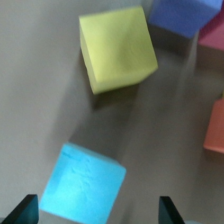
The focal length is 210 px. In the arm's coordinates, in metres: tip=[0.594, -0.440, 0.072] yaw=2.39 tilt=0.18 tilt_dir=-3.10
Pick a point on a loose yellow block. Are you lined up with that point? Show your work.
Loose yellow block: pixel (117, 48)
Going straight down, the gripper lands at: (97, 199)
Gap right in the image ≈ 0.020 m
Gap up in the image ≈ 0.135 m
Image right, in the arm's axes = (cos(yaw), sin(yaw)) = (cos(2.39), sin(2.39)) = (-0.731, 0.683)
Image up, in the arm's axes = (-sin(yaw), cos(yaw)) = (-0.683, -0.731)
Move = gap right * image right + gap up * image up = 0.020 * (-0.731, 0.683) + 0.135 * (-0.683, -0.731) = (-0.107, -0.085) m
Target = tip + move = (0.594, -0.440) + (-0.107, -0.085) = (0.487, -0.525) m
Distance to move = sqrt((-0.107)^2 + (-0.085)^2) = 0.137 m
Lined up (within 0.02 m)? 0.137 >= 0.02, so no
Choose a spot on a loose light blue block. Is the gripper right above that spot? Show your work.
Loose light blue block: pixel (83, 186)
Going straight down, the gripper lands at: (97, 199)
Gap right in the image ≈ -0.012 m
Gap up in the image ≈ 0.012 m
Image right, in the arm's axes = (cos(yaw), sin(yaw)) = (cos(2.39), sin(2.39)) = (-0.731, 0.683)
Image up, in the arm's axes = (-sin(yaw), cos(yaw)) = (-0.683, -0.731)
Move = gap right * image right + gap up * image up = -0.012 * (-0.731, 0.683) + 0.012 * (-0.683, -0.731) = (0.001, -0.017) m
Target = tip + move = (0.594, -0.440) + (0.001, -0.017) = (0.595, -0.457) m
Distance to move = sqrt(0.001^2 + (-0.017)^2) = 0.017 m
Lined up (within 0.02 m)? 0.017 < 0.02, so yes
